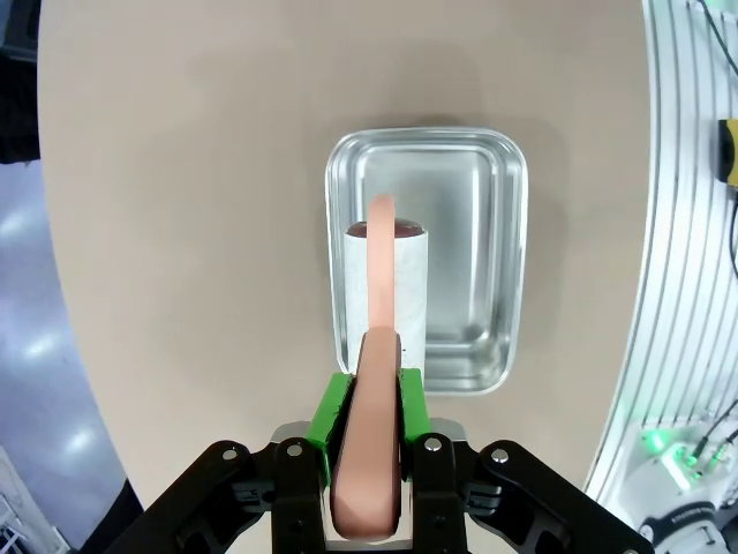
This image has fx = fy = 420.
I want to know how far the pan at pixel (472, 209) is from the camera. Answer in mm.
about 307 millimeters
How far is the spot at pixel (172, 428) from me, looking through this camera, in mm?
about 435 millimeters
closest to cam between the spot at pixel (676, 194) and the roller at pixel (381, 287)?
the roller at pixel (381, 287)
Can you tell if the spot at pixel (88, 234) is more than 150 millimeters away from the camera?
yes
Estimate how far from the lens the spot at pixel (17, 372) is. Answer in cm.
about 171.5 centimeters
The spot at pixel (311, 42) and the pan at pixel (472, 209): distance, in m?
about 0.179 meters
